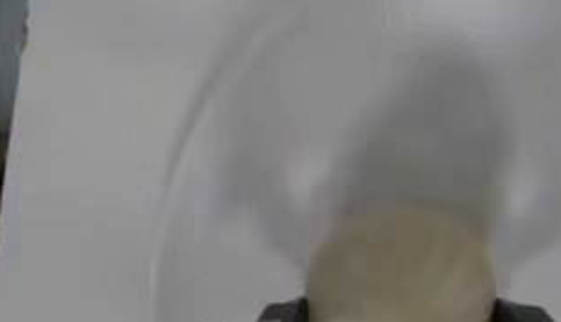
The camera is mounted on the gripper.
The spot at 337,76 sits 24.5 cm from the camera.
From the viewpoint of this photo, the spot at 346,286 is 21.6 cm away.
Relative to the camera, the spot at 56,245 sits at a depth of 27.1 cm.
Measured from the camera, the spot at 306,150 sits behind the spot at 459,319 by 4.2 cm.
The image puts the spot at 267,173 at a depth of 25.0 cm.
